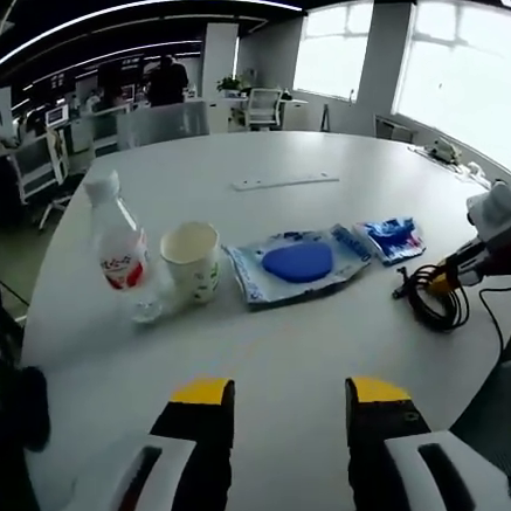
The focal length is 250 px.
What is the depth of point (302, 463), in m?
0.173
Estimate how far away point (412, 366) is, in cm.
25.7
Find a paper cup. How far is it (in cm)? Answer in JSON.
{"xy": [191, 246], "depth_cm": 28.3}
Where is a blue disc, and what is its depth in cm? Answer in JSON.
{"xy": [299, 262], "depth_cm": 35.2}
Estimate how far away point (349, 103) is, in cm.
281.9
